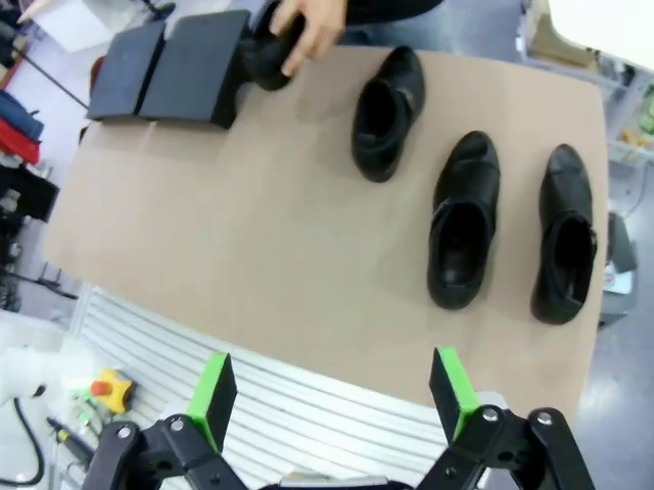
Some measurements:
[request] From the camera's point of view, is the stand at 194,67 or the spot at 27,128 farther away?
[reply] The spot at 27,128
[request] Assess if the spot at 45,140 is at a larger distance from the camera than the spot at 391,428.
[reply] Yes
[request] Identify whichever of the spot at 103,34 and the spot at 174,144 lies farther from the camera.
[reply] The spot at 103,34
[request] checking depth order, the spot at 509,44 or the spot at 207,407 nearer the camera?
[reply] The spot at 207,407
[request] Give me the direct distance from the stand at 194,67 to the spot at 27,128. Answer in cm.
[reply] Approximately 130.5 cm
